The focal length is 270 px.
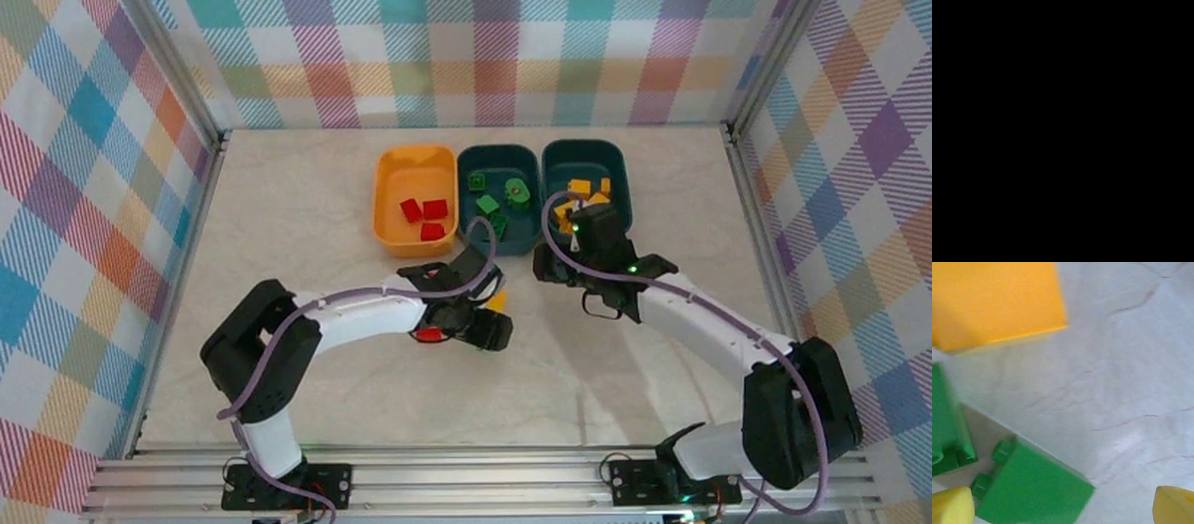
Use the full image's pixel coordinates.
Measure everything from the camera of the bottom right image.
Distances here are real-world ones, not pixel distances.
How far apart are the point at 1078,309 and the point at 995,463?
75 millimetres

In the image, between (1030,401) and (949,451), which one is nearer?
(949,451)

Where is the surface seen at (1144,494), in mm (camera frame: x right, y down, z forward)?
(41, 51, 134)

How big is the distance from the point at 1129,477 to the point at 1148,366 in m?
0.054

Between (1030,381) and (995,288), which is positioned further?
(1030,381)

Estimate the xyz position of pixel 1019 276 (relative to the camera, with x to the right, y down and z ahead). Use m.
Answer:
(-0.013, -0.034, 0.079)

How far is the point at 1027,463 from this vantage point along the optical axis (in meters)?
0.100

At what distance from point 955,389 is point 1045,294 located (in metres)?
0.053

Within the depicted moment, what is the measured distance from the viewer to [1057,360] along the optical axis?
11.7cm

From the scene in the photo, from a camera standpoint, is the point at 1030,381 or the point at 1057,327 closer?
the point at 1057,327

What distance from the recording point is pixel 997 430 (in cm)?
11.3

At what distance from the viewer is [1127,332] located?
125 millimetres

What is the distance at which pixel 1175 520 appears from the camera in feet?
0.252

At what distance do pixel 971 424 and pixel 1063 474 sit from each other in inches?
1.66

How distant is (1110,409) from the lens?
125 mm

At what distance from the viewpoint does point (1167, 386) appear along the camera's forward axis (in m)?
0.132

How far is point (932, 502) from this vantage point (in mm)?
77
